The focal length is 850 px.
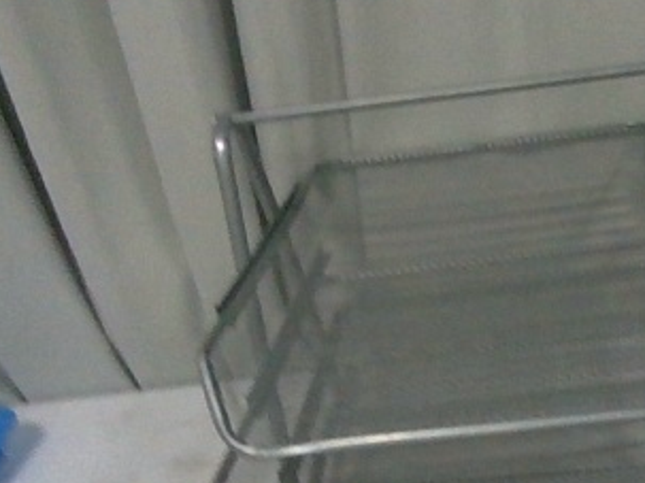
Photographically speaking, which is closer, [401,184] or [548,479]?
[548,479]

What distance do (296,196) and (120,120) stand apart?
0.502ft

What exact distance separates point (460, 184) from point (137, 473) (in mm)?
341

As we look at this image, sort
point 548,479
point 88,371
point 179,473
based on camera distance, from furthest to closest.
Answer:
point 88,371, point 179,473, point 548,479

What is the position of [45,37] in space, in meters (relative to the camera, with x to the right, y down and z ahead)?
(-0.189, -0.139, 0.650)

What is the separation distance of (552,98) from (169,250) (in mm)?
327

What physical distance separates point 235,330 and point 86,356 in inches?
14.93

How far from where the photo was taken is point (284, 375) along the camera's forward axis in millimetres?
513

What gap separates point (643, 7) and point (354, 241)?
0.916ft

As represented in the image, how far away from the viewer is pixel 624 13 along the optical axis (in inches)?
22.95

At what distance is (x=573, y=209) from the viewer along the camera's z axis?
0.65 meters

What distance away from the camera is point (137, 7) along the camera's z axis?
615 millimetres

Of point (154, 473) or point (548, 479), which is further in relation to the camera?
point (154, 473)

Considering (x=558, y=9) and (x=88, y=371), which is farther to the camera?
(x=88, y=371)

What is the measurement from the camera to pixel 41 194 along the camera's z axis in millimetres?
730

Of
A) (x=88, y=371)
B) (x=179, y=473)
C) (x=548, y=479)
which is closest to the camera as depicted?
(x=548, y=479)

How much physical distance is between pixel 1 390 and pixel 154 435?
18.7 cm

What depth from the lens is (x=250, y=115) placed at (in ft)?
1.69

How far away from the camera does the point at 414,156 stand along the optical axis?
0.66m

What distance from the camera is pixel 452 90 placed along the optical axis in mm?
619

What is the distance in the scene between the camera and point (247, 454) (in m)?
0.38

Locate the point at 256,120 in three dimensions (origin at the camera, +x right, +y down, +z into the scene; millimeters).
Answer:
(-36, -68, 514)

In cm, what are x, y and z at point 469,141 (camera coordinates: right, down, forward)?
(11.2, -7.5, 64.7)
